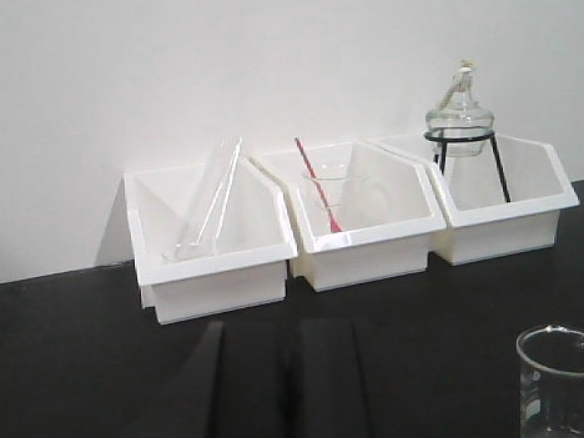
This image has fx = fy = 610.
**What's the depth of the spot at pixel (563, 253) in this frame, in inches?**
26.7 in

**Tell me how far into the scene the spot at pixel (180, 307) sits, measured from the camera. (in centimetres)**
59.0 cm

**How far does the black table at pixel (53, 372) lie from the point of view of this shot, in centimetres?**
52.6 cm

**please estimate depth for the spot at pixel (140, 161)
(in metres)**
0.750 m

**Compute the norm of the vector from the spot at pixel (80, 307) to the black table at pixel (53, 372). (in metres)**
0.129 m

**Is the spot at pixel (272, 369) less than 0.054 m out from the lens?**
no

